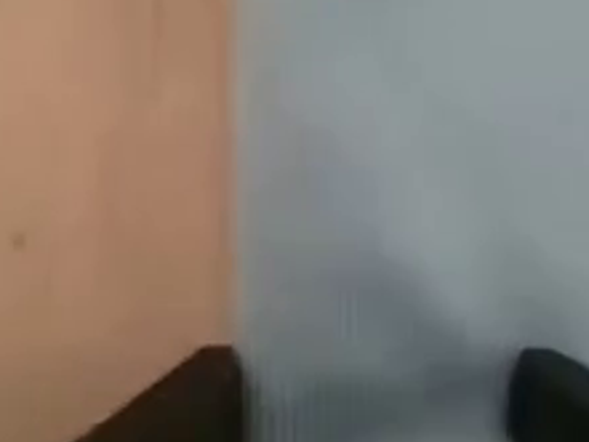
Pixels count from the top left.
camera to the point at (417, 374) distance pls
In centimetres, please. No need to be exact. 11 cm or so.
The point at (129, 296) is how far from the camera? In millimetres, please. It's 112 mm away.
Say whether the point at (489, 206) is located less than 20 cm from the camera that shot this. Yes.
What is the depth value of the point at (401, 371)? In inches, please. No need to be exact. The point at (401, 371) sits about 4 in away.
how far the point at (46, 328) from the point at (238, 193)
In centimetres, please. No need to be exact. The distance is about 3 cm.
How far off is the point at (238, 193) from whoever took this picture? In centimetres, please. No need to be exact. 11 cm.
